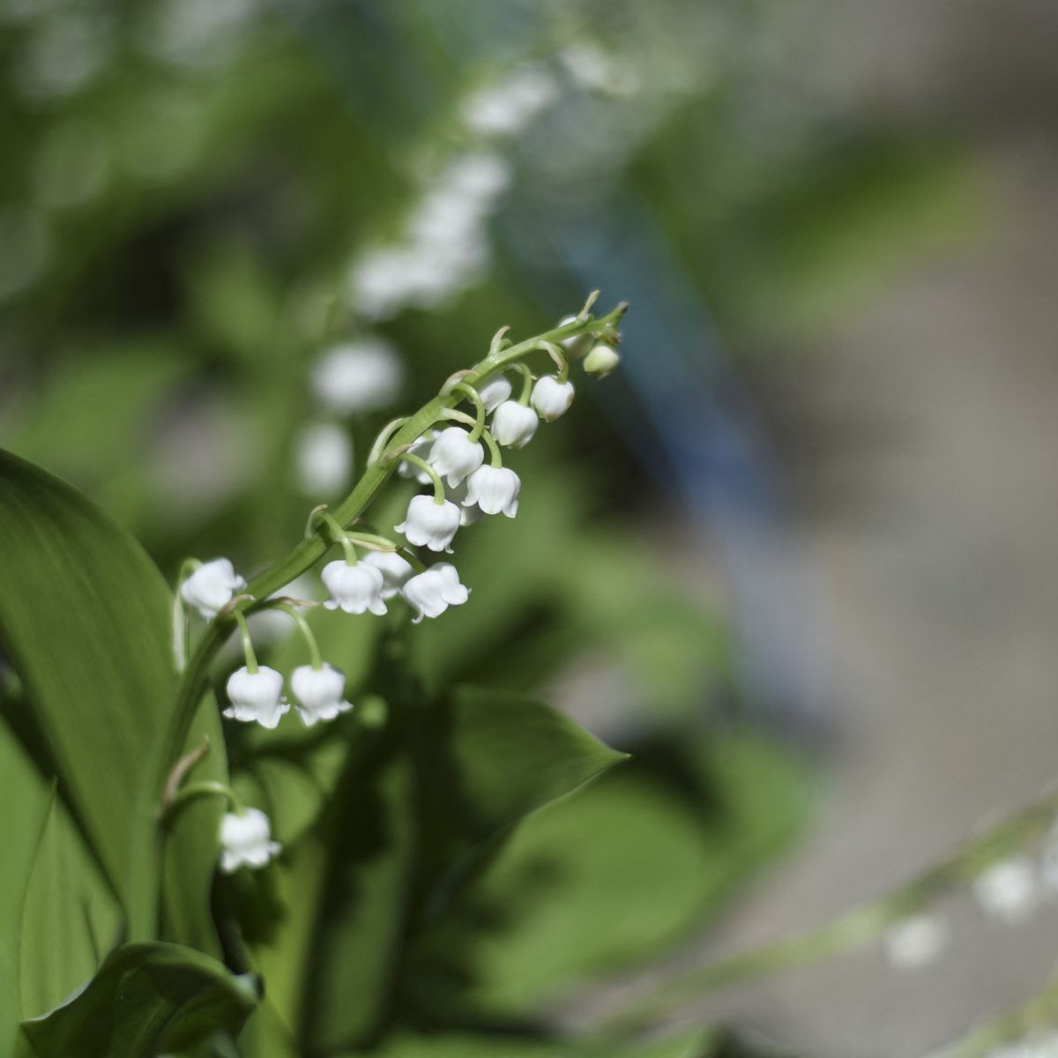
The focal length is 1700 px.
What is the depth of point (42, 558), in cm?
20.2
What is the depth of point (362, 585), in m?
0.19
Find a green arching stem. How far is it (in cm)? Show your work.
Location: (280, 580)
Opposite edges: (132, 940), (592, 300)
Span in the image = sqrt((592 - 132)^2 + (940 - 300)^2) = 788 px
Actual span ≈ 8.8 cm
Depth = focal length * actual span / span in the image = 1700 * 8.8 / 788 = 19.0 cm
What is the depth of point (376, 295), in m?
0.27
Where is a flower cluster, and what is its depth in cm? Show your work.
Location: (377, 557)
Opposite edges: (221, 867), (593, 295)
Span in the image = sqrt((593 - 221)^2 + (867 - 295)^2) = 682 px
Actual span ≈ 7.6 cm
Depth = focal length * actual span / span in the image = 1700 * 7.6 / 682 = 18.9 cm
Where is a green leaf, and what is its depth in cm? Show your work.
Location: (428, 838)
Opposite edges: (303, 1025), (525, 698)
Span in the image = sqrt((525 - 303)^2 + (1025 - 698)^2) = 395 px
Actual span ≈ 5.2 cm
Depth = focal length * actual span / span in the image = 1700 * 5.2 / 395 = 22.4 cm
